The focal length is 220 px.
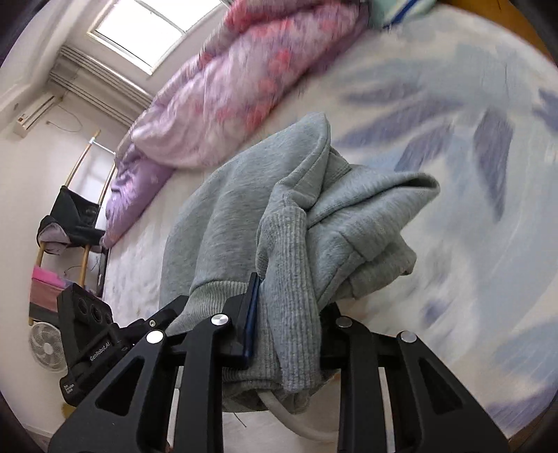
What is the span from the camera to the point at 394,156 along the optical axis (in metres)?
0.272

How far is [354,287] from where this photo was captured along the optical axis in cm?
10.1

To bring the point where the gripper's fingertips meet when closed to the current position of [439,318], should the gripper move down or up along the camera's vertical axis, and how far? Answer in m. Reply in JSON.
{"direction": "down", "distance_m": 0.065}

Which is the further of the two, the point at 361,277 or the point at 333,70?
the point at 333,70

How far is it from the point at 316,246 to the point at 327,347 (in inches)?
1.80

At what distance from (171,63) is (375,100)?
9.953 ft

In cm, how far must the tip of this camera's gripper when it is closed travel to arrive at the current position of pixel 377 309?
15.0

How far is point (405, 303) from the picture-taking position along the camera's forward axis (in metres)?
0.195

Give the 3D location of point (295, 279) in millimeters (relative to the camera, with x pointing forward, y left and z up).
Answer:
(83, -7, -22)

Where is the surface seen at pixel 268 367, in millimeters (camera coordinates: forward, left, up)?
(71, 4, -57)

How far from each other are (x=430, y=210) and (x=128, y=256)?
98.6 cm

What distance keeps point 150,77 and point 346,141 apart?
3.214 m

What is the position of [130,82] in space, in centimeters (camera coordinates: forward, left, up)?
(194.5, 211.5, 204.4)

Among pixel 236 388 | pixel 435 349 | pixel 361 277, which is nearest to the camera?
pixel 236 388

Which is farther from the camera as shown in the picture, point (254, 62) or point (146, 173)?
point (146, 173)

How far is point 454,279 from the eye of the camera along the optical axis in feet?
0.563

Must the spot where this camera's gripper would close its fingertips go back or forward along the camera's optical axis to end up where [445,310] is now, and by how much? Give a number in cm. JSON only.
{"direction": "forward", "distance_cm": 3.6}

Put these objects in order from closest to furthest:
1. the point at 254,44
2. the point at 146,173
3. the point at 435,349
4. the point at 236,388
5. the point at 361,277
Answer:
the point at 236,388, the point at 361,277, the point at 435,349, the point at 254,44, the point at 146,173

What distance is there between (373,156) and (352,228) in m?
0.253

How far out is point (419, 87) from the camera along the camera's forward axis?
26.2 cm

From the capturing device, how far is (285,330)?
7.5 cm

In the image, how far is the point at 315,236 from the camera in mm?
100

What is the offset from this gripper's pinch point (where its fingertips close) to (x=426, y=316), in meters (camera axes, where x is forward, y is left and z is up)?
(0.046, -0.161, -0.064)

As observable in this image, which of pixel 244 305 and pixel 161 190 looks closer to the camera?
pixel 244 305

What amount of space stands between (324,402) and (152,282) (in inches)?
21.90

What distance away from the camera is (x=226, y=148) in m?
0.519

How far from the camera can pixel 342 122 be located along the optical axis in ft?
1.156
